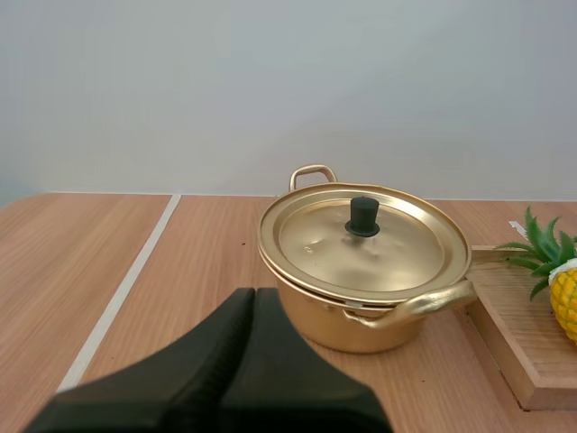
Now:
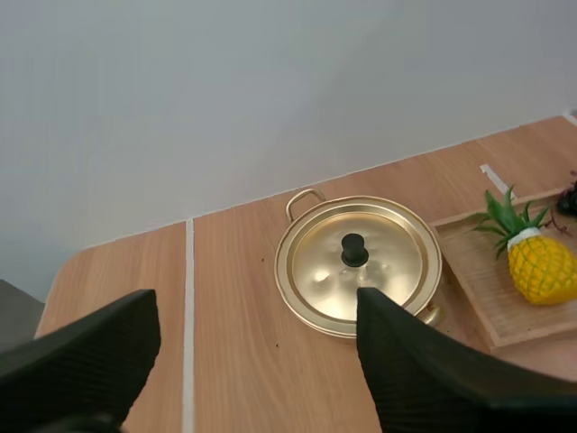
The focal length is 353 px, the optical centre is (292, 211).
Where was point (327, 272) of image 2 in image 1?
[323, 237]
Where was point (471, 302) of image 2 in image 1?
[499, 329]
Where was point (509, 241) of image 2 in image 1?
[552, 271]
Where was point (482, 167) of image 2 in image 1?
[511, 222]
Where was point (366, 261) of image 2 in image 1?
[375, 234]
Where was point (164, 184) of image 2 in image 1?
[166, 140]
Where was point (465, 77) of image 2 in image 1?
[506, 122]
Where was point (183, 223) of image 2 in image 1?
[169, 196]
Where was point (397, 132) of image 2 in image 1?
[424, 163]
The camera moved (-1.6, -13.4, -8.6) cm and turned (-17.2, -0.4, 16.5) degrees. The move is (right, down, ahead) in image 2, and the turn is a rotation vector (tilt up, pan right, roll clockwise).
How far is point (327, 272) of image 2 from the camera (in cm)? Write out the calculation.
In image 1: (323, 237)
Lens distortion: small
Without the rotation = (323, 237) rotated by (17.2, 0.4, -16.5) degrees = (317, 120)
Shift in y = 120 − 272 = -152 px
Pixels from centre = 120 − 211 = -91 px
Depth = (focal length × move down − pixels from centre × move ahead) ÷ shift = (353 × (-13.4) − (-91) × (-8.6)) ÷ (-152) = (-4730.2 − 782.6) ÷ (-152) = -5512.8 ÷ (-152) = 36.3 cm
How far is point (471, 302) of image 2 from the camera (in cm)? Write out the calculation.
In image 1: (499, 329)
Lens distortion: small
Without the rotation = (499, 329) rotated by (17.2, 0.4, -16.5) degrees = (506, 159)
Shift in y = 159 − 302 = -143 px
Pixels from centre = 159 − 211 = -52 px
Depth = (focal length × move down − pixels from centre × move ahead) ÷ shift = (353 × (-13.4) − (-52) × (-8.6)) ÷ (-143) = (-4730.2 − 447.2) ÷ (-143) = -5177.4 ÷ (-143) = 36.2 cm
